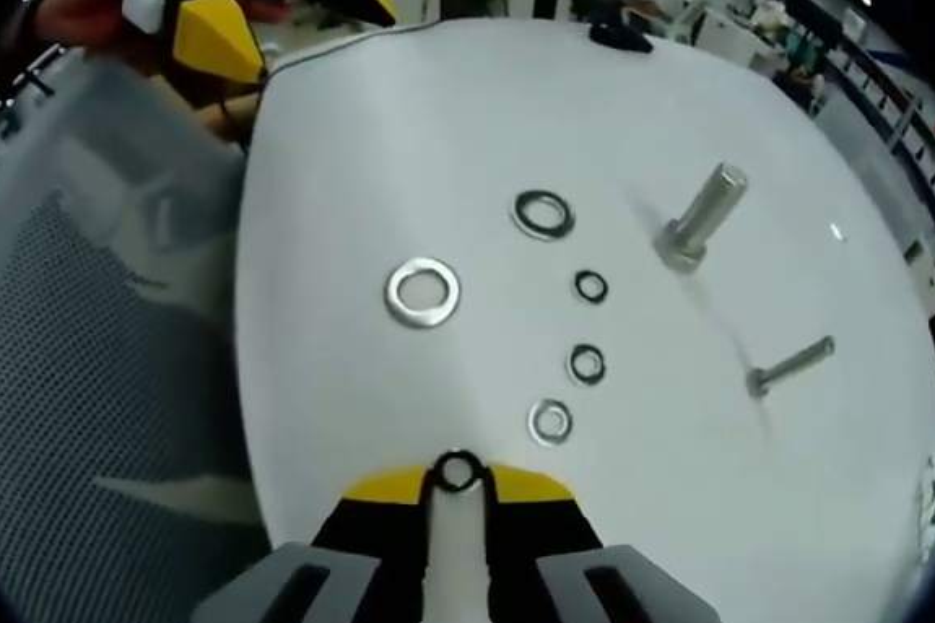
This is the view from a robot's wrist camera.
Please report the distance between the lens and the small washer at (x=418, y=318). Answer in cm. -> I'd estimate 15.6 centimetres.
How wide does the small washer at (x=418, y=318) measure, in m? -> Best guess: 0.036 metres.
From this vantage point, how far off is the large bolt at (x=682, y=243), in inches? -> About 6.1 inches.
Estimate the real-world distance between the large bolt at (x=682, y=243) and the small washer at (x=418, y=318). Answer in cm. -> Estimated: 14.9 centimetres.
